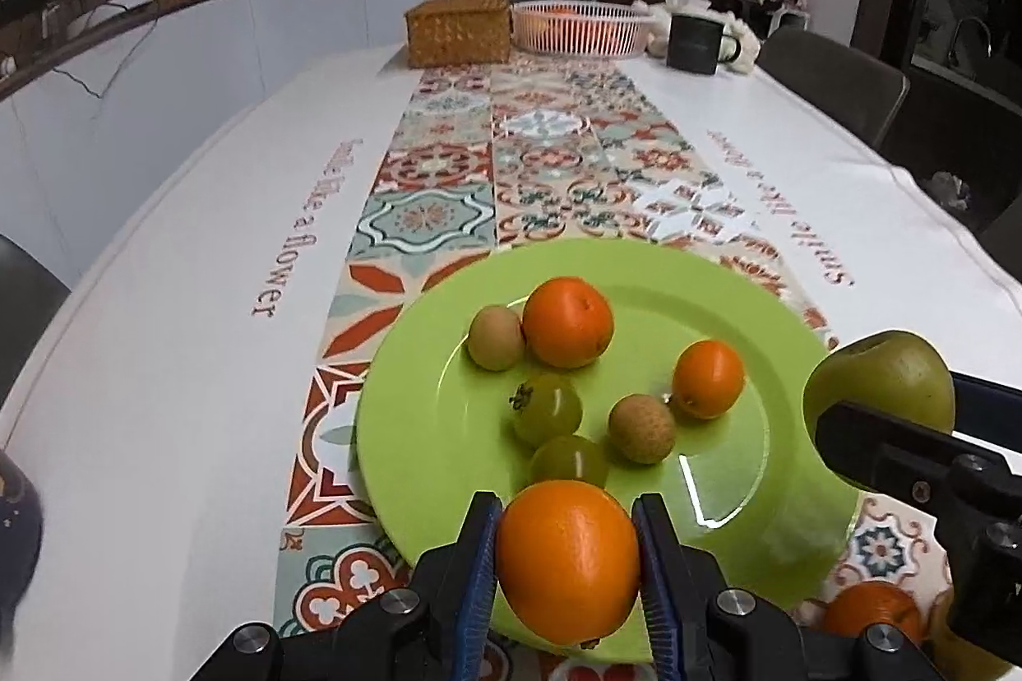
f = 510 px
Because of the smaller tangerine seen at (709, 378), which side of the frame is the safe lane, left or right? left
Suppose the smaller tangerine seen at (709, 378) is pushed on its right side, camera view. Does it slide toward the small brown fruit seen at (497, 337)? yes
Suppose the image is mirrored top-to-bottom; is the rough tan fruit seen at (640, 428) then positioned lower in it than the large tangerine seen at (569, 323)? no
